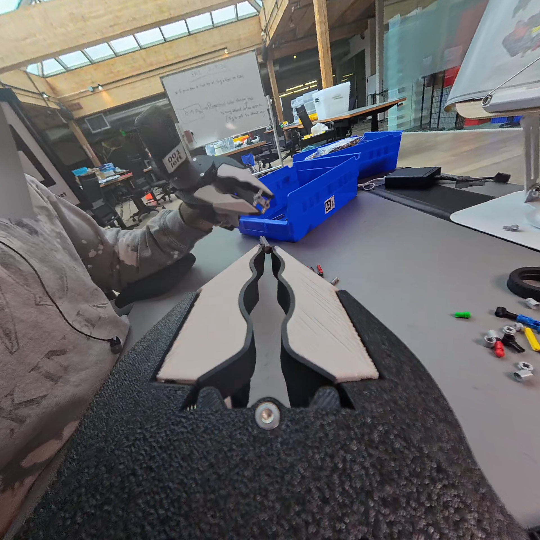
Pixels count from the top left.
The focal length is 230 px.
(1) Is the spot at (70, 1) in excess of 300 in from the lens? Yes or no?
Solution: No
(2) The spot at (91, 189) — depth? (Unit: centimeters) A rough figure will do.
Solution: 302 cm
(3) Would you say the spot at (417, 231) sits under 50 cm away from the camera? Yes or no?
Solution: Yes
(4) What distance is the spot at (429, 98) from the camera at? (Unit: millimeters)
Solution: 4358 mm
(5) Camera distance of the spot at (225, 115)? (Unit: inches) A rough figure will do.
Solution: 88 in
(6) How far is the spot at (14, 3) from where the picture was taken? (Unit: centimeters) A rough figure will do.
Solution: 407 cm
